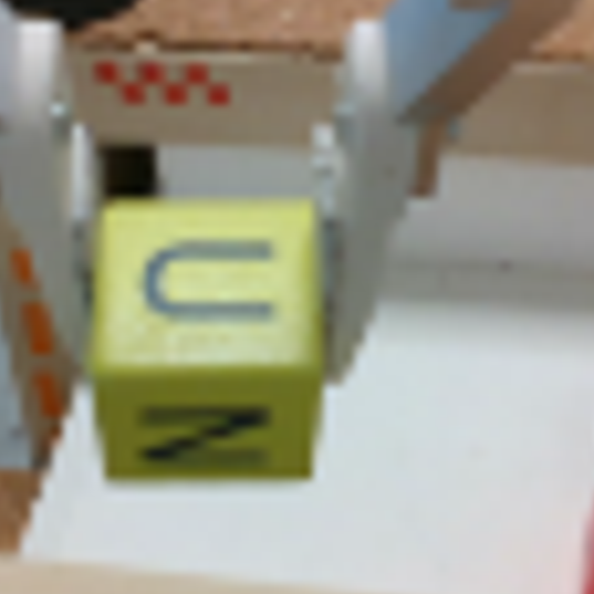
The depth at pixel [255, 515] is 36.6 cm.
The depth at the small bright yellow block @ [213, 349] is 18.7 cm.
Pixel [255, 224] sits 19.9 cm from the camera.
The range from the camera to pixel [5, 317] is 47.9 cm.
The shallow wooden drawer @ [432, 474] is at a depth of 38.1 cm.
The actual distance between pixel [265, 78] and the shallow wooden drawer @ [432, 474] is close to 15.1 cm.
Pixel [265, 78] and pixel [119, 192] differ in depth, and the closer of them is pixel [265, 78].
Pixel [463, 484] appears at a camera distance of 37.7 cm.
